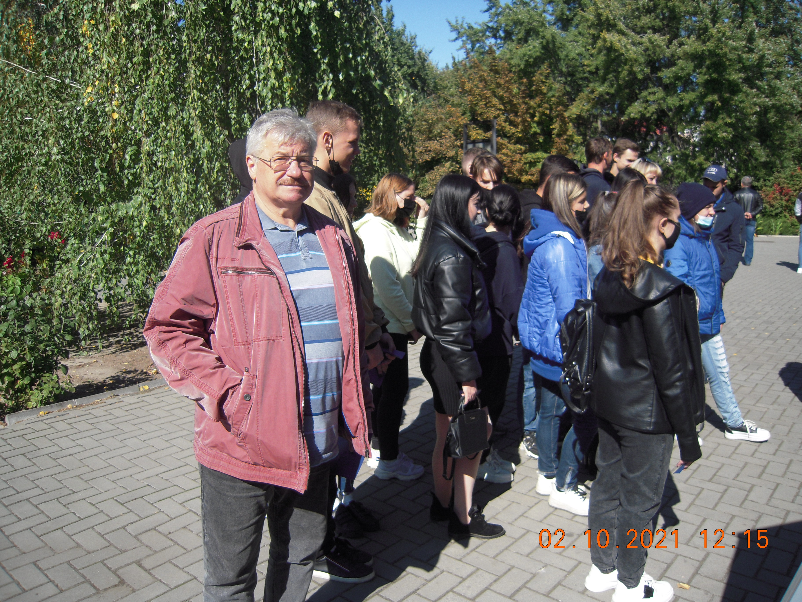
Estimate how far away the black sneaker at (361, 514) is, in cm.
311.5
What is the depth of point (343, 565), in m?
2.619
